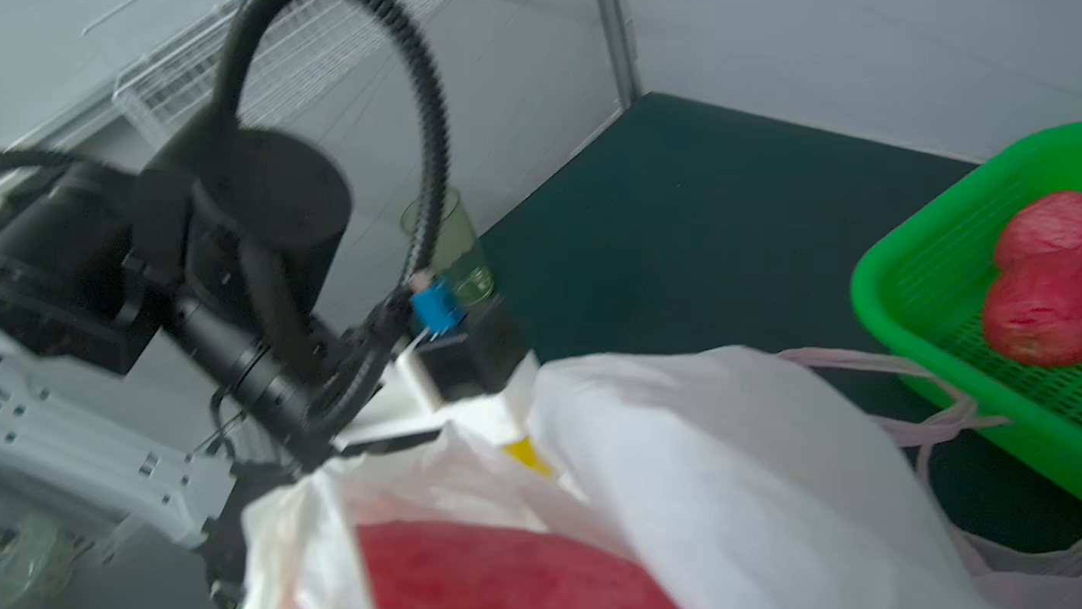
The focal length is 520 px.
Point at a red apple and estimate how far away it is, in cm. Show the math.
Location: (1055, 300)
Opposite edges: (1053, 253), (1053, 366)
Size in the image = 366 - 253 = 113 px
Real size ~ 7.7 cm
Depth = focal length * real size / size in the image = 520 * 7.7 / 113 = 35.4 cm
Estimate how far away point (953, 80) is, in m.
0.518
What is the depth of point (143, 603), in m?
0.608
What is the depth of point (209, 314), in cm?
23.2
